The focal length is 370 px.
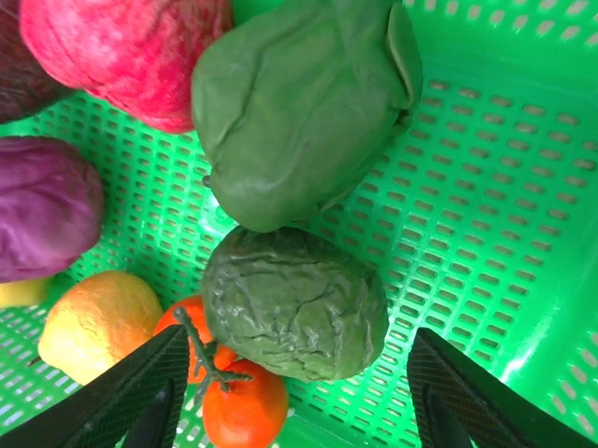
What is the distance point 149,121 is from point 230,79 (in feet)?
0.168

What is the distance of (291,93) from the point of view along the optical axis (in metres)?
0.107

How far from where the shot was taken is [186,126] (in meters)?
0.149

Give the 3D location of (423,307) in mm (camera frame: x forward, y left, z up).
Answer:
(161, -56, -38)

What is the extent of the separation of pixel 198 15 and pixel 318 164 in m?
0.069

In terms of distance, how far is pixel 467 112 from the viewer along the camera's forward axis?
0.140 meters

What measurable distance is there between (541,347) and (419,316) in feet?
0.153

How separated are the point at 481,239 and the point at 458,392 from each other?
0.093 meters

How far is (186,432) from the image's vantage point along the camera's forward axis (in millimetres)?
185

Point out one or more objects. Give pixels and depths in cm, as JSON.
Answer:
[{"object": "wrinkled green vegetable", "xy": [293, 299], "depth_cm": 12.3}, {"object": "green basket", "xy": [485, 187], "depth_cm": 14.3}]

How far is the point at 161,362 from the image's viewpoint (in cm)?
8.0

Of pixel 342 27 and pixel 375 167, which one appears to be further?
pixel 375 167

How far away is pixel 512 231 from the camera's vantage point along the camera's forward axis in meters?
0.143

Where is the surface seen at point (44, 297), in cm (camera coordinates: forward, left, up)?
(22.4, 15.5, -4.6)

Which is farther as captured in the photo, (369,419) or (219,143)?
(369,419)

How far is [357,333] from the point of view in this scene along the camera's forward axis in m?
0.125

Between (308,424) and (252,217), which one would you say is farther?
(308,424)

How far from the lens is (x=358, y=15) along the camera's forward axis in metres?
0.103
